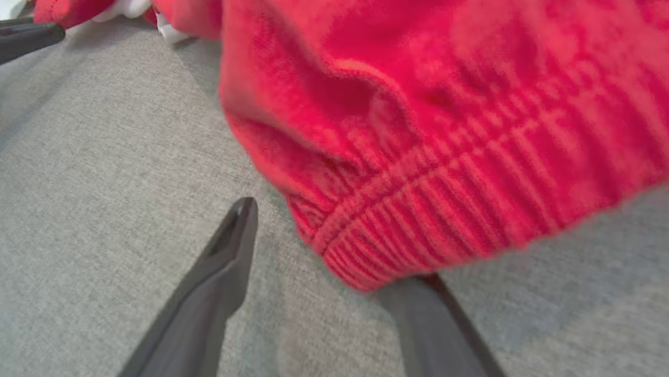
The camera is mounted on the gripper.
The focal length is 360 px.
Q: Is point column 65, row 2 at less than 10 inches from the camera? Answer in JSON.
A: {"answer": true}
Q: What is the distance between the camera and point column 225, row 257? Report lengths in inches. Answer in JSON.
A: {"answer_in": 3.2}
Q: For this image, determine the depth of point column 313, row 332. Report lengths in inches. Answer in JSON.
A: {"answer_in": 3.8}
